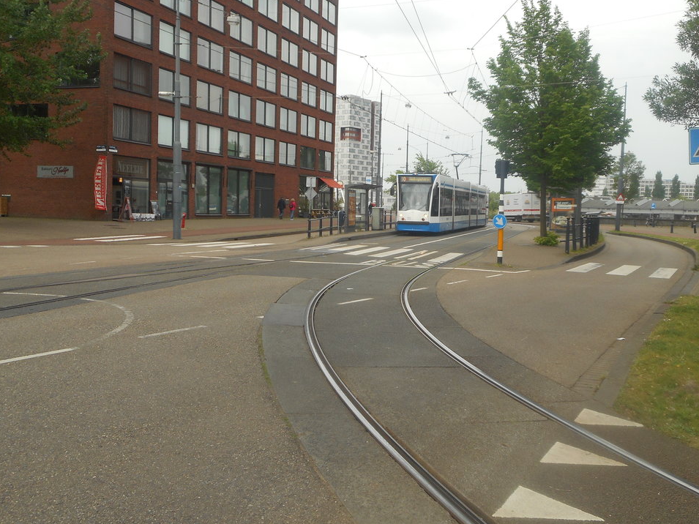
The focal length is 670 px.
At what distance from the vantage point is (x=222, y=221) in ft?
139

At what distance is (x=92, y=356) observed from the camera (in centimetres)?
668

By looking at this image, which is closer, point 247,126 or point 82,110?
point 82,110

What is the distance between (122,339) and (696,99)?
1651cm

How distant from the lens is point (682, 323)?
8.77 metres

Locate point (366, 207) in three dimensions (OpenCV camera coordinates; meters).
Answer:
(0.94, -3.00, 36.61)

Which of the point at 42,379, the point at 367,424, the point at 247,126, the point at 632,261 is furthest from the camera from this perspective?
the point at 247,126

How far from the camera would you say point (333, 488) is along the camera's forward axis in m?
3.76

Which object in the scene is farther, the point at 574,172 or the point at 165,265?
the point at 574,172

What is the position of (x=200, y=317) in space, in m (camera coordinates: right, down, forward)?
(-1.99, 0.75, 9.08)

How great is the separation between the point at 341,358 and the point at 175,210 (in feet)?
70.2

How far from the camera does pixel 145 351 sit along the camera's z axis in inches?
275

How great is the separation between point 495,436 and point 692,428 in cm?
161

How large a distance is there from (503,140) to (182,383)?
20.9 metres

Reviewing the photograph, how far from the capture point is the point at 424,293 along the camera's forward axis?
12.7 metres

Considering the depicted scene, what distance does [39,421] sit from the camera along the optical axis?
186 inches

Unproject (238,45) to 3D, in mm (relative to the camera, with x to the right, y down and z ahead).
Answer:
(-7555, -14730, 45419)

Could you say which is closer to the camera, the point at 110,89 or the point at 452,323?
the point at 452,323

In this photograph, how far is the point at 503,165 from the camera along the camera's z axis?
20010 mm

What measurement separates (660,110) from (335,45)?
150 ft

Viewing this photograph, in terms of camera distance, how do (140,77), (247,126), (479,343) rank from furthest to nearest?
(247,126) → (140,77) → (479,343)

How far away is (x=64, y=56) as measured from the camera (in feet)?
93.9

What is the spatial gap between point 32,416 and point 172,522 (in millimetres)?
2037
